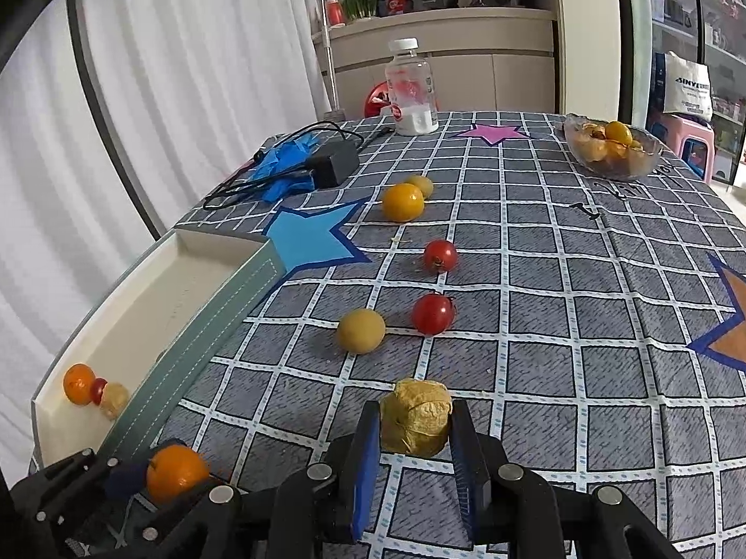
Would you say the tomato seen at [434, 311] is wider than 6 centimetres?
no

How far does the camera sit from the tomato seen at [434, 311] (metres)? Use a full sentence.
The tomato seen at [434, 311] is at a depth of 0.178 metres.

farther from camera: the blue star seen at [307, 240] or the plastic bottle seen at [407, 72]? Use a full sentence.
Looking at the blue star seen at [307, 240] and the plastic bottle seen at [407, 72], the one further back is the plastic bottle.

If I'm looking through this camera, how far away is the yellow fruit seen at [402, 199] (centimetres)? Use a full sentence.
The yellow fruit seen at [402, 199] is at a depth of 25.5 centimetres.

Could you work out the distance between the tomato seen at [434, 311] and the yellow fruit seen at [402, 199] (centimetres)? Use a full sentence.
The distance of the tomato seen at [434, 311] from the yellow fruit seen at [402, 199] is about 12.5 centimetres.

